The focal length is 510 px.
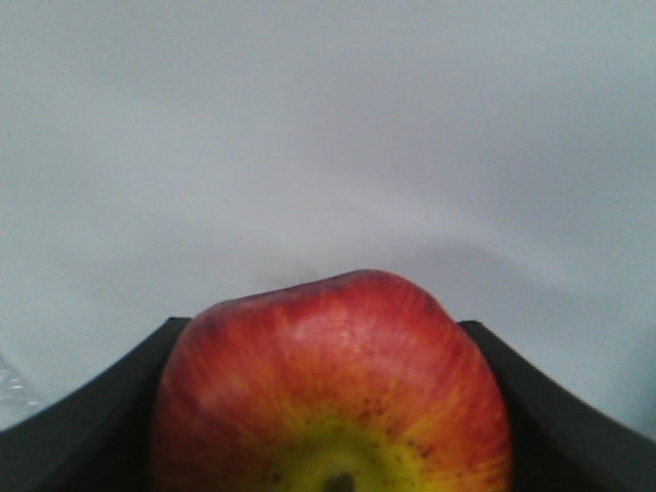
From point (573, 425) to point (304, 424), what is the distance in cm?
4.1

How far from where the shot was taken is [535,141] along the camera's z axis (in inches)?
5.67

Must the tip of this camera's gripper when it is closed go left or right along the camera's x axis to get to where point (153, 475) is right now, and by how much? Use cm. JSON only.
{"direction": "left", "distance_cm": 2.1}

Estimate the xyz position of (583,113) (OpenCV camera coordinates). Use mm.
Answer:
(69, -33, 139)

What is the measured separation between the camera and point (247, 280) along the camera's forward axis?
18.0 centimetres

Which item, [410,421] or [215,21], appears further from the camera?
[215,21]

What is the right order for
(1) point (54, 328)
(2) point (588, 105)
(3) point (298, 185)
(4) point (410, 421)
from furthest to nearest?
(1) point (54, 328)
(3) point (298, 185)
(2) point (588, 105)
(4) point (410, 421)

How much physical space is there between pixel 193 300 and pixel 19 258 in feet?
0.238

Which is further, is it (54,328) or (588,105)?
(54,328)

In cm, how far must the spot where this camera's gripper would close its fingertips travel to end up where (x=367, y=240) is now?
5.4

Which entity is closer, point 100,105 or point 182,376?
point 182,376

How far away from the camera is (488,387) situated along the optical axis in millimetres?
85

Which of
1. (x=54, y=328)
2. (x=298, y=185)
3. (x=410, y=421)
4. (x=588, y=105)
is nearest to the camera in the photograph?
(x=410, y=421)

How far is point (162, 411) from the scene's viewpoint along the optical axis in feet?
0.249

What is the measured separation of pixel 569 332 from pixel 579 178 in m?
0.051

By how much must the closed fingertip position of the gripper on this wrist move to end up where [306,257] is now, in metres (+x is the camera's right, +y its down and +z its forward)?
(-0.008, -0.021, 0.051)

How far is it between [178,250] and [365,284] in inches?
4.31

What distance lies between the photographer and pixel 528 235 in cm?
15.4

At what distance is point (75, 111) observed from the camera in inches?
6.73

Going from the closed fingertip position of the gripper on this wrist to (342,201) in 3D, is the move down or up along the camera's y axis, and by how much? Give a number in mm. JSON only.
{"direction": "up", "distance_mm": 40}

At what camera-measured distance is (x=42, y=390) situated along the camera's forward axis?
0.216m

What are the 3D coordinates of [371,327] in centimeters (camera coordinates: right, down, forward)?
(0.7, 1.5, 8.2)

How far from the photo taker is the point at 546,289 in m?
0.159

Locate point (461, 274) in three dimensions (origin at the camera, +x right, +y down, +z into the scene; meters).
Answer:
(0.042, 0.013, 0.162)

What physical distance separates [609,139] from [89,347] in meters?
0.199

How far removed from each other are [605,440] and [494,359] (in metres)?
0.028

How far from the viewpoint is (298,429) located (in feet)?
0.261
